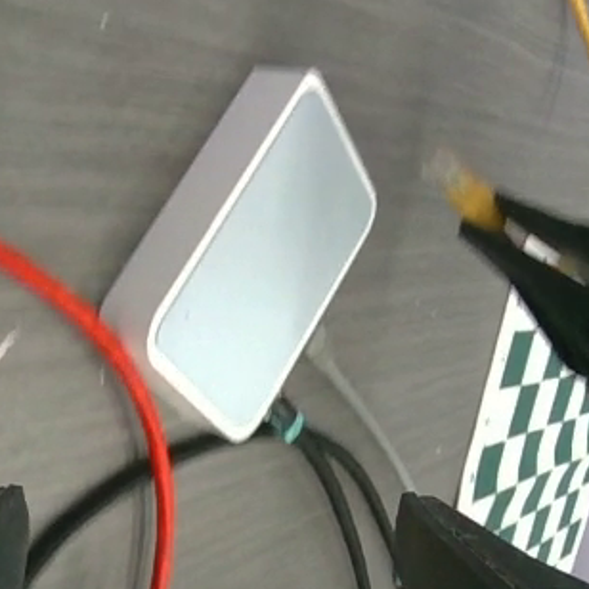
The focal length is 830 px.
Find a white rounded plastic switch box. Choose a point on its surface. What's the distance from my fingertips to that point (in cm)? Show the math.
Where the fingertips would meet: pixel (206, 505), depth ≈ 14.9 cm
White rounded plastic switch box: pixel (226, 285), depth ≈ 25.0 cm
Forward = object depth − fingertip depth = 25.0 − 14.9 = 10.1 cm
Right of the fingertips ≈ 0.4 cm
Down from the fingertips ≈ -5.4 cm
Total distance = √(forward² + right² + down²) = √(10.1² + 0.4² + (-5.4)²) = 11.5 cm
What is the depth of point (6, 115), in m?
0.203
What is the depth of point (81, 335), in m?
0.243
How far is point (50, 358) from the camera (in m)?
0.236
